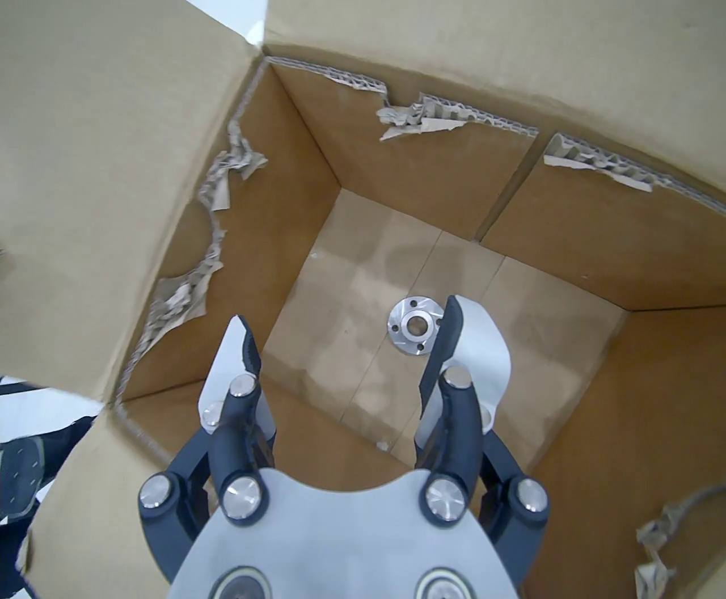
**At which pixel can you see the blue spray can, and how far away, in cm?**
The camera can't see the blue spray can from here.

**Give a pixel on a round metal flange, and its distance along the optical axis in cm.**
<413, 325>, 26 cm

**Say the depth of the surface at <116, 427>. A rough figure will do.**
Its depth is about 15 cm.

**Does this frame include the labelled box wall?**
Nope.

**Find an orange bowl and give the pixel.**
I can't spot any orange bowl.

